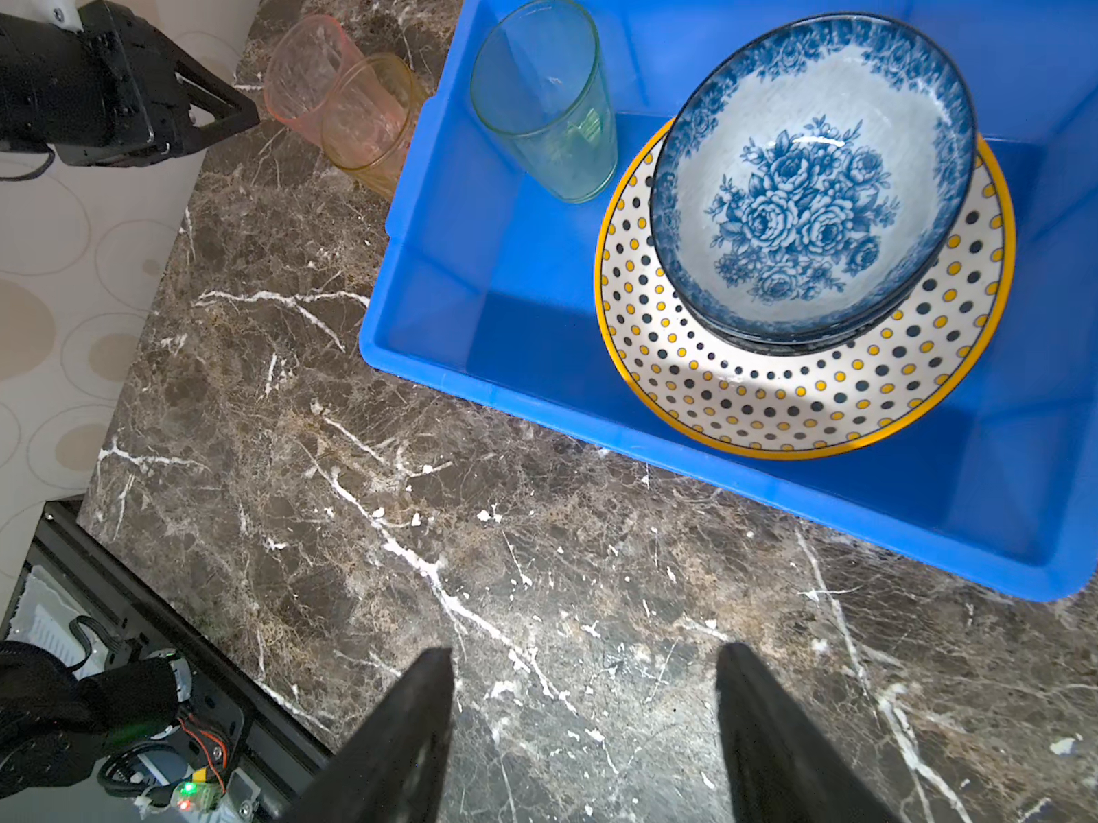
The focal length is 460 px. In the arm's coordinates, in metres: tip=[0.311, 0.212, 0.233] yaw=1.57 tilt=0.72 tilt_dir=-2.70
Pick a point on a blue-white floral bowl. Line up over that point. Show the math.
Blue-white floral bowl: at (816, 161)
Going straight down, the gripper lands at: (700, 549)
Error right in the picture ≈ 0.072 m
Error up in the picture ≈ 0.179 m
Picture right, in the arm's axes = (cos(yaw), sin(yaw)) = (cos(1.57), sin(1.57)) = (0.001, 1.000)
Picture up, in the arm's axes = (-sin(yaw), cos(yaw)) = (-1.000, 0.001)
Move = error right * picture right + error up * picture up = 0.072 * (0.001, 1.000) + 0.179 * (-1.000, 0.001) = (-0.179, 0.072) m
New position = tip + move = (0.311, 0.212) + (-0.179, 0.072) = (0.132, 0.284) m
Distance to move = sqrt((-0.179)^2 + 0.072^2) = 0.193 m
Lined up already (within 0.02 m)? 0.193 >= 0.02, so no
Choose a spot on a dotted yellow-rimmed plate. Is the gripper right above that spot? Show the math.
Dotted yellow-rimmed plate: at (802, 407)
Going straight down, the gripper lands at: (700, 549)
Error right in the picture ≈ 0.063 m
Error up in the picture ≈ 0.078 m
Picture right, in the arm's axes = (cos(yaw), sin(yaw)) = (cos(1.57), sin(1.57)) = (0.001, 1.000)
Picture up, in the arm's axes = (-sin(yaw), cos(yaw)) = (-1.000, 0.001)
Move = error right * picture right + error up * picture up = 0.063 * (0.001, 1.000) + 0.078 * (-1.000, 0.001) = (-0.078, 0.063) m
New position = tip + move = (0.311, 0.212) + (-0.078, 0.063) = (0.233, 0.275) m
Distance to move = sqrt((-0.078)^2 + 0.063^2) = 0.100 m
Lined up (within 0.02 m)? 0.100 >= 0.02, so no
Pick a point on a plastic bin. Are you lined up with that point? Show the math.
Plastic bin: at (980, 492)
Going straight down, the gripper lands at: (700, 549)
Error right in the picture ≈ 0.141 m
Error up in the picture ≈ 0.034 m
Picture right, in the arm's axes = (cos(yaw), sin(yaw)) = (cos(1.57), sin(1.57)) = (0.001, 1.000)
Picture up, in the arm's axes = (-sin(yaw), cos(yaw)) = (-1.000, 0.001)
Move = error right * picture right + error up * picture up = 0.141 * (0.001, 1.000) + 0.034 * (-1.000, 0.001) = (-0.034, 0.141) m
New position = tip + move = (0.311, 0.212) + (-0.034, 0.141) = (0.277, 0.353) m
Distance to move = sqrt((-0.034)^2 + 0.141^2) = 0.145 m
Lined up (within 0.02 m)? 0.145 >= 0.02, so no
